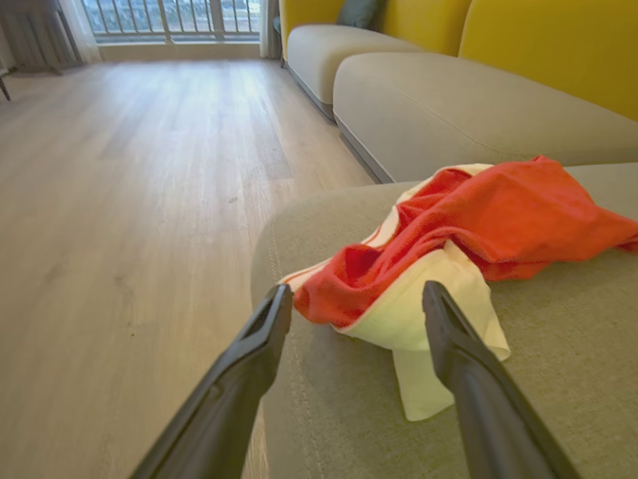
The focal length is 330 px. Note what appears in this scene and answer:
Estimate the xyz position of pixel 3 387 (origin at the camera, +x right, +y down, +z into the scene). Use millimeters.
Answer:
(-564, 265, 624)

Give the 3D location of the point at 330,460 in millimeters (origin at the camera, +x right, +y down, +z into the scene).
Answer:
(7, 124, 183)

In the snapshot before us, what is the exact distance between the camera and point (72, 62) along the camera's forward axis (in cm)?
293.3

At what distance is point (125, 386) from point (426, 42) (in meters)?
1.915

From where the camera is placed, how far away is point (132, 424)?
0.562 m

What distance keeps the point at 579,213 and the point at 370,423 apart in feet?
0.730

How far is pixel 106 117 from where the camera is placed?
1.857 metres

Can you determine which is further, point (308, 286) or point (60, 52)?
point (60, 52)

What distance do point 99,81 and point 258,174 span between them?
2079 millimetres

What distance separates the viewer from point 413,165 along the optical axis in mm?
850

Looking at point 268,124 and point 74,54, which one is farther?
point 74,54

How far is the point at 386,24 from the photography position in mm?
2100

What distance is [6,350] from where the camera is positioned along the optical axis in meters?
0.687

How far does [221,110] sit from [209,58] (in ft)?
5.760

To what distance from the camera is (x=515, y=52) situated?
3.908 feet

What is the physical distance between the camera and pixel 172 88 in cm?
235.3

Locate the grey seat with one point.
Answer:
(627,346)

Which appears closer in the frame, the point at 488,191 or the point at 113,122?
the point at 488,191
